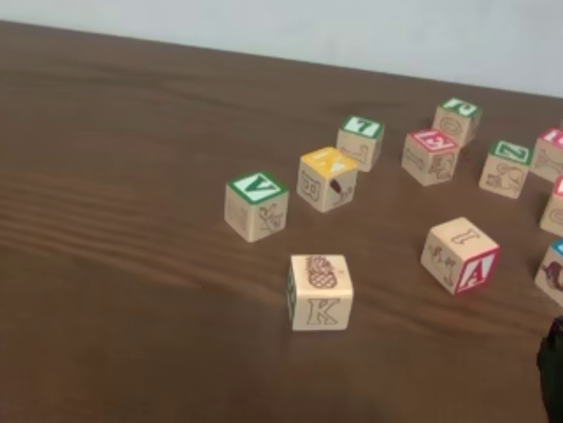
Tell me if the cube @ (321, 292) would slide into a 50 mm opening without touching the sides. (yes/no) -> Yes.
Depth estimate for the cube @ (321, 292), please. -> 0.29 m.
